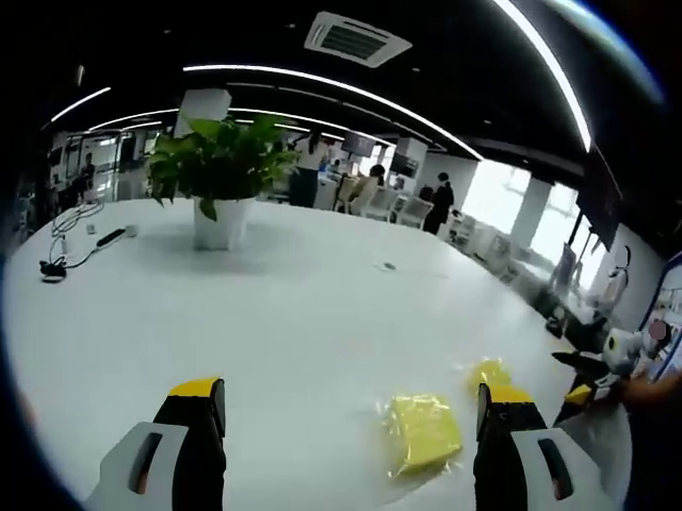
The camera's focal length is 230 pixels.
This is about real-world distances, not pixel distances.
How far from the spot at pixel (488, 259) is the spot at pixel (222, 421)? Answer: Approx. 534.5 centimeters.
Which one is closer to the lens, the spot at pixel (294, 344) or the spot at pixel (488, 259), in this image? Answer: The spot at pixel (294, 344).
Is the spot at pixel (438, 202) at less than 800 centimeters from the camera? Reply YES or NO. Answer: YES.
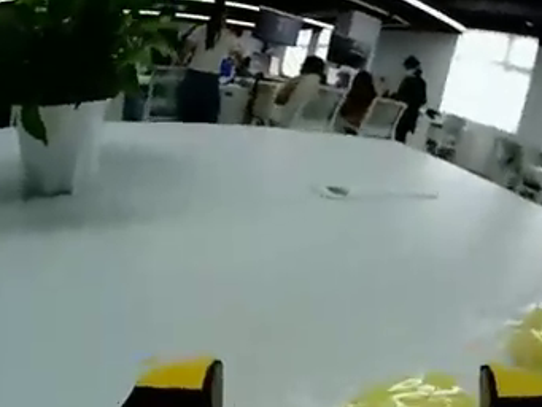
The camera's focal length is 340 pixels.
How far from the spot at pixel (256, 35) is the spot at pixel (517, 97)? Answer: Approx. 393.3 centimeters.
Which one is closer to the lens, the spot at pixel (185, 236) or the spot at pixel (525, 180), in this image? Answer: The spot at pixel (185, 236).
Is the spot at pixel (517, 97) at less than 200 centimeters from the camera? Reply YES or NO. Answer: NO.
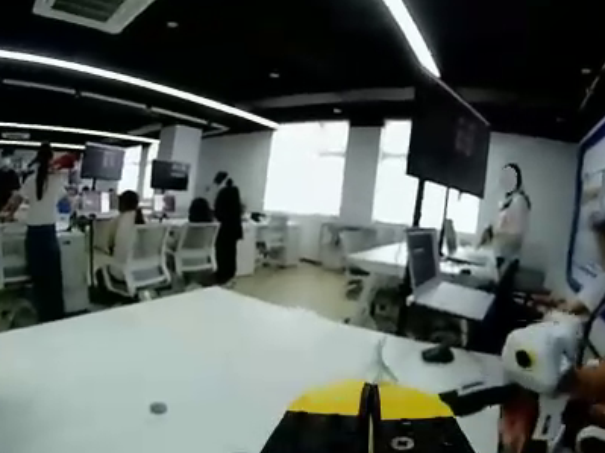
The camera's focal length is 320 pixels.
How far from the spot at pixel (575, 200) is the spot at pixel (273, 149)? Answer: Approx. 522.2 centimeters.
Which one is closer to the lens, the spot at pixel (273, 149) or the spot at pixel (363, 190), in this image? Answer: The spot at pixel (363, 190).
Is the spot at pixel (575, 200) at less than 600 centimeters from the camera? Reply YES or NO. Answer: YES.
